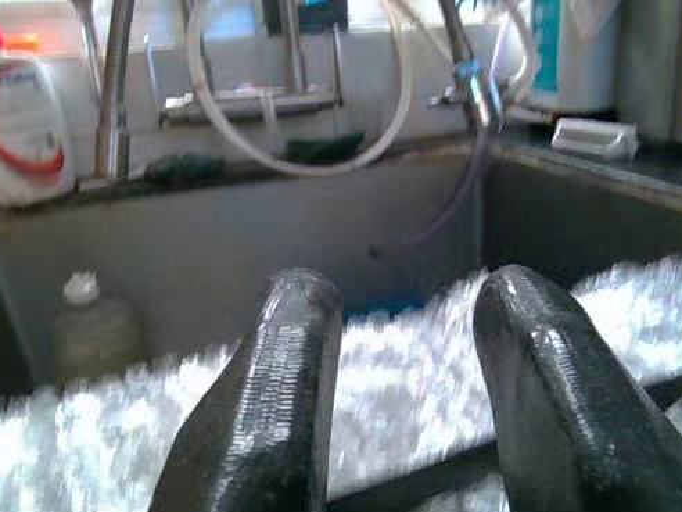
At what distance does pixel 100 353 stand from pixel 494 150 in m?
0.44

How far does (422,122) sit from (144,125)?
307 mm

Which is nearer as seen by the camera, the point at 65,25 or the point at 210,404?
the point at 210,404

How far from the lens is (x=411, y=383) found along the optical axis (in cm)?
15.2

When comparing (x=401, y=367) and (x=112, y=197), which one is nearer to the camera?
(x=401, y=367)

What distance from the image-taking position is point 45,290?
0.54m

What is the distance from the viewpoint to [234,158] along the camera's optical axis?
594 mm

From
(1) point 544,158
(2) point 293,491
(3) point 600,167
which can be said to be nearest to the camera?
(2) point 293,491

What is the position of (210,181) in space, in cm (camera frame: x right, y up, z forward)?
(-13.2, 7.5, 56.6)

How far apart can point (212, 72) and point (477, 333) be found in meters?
0.55

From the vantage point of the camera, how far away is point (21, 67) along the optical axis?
1.688ft

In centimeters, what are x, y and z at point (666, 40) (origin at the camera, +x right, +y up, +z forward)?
(27.8, 18.4, 46.1)

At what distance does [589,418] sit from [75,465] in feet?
0.42

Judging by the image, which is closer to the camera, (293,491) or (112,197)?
(293,491)

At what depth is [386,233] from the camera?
0.62 metres

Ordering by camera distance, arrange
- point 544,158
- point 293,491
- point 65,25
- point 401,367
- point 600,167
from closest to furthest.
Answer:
point 293,491 < point 401,367 < point 600,167 < point 544,158 < point 65,25

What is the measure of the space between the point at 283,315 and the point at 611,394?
0.04 metres

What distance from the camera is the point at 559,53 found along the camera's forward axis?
1.828 feet

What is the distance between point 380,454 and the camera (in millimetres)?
130

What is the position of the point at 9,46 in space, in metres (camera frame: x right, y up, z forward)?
(-0.320, 0.202, 0.551)

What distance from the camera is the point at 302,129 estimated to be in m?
0.61

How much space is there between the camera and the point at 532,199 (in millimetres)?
537

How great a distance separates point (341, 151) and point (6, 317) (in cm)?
36.1
